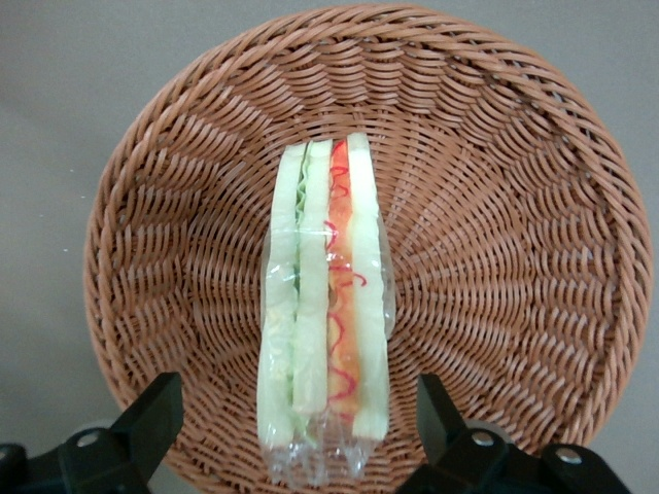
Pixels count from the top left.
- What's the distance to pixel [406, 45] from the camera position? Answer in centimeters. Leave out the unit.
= 18.5
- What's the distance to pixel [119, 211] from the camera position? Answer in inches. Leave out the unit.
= 8.1
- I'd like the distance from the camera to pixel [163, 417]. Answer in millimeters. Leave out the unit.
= 132
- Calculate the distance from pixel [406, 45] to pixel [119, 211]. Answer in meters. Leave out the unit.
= 0.163
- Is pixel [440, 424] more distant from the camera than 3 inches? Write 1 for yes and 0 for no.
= 1
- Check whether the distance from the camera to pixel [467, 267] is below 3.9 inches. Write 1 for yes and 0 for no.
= 0
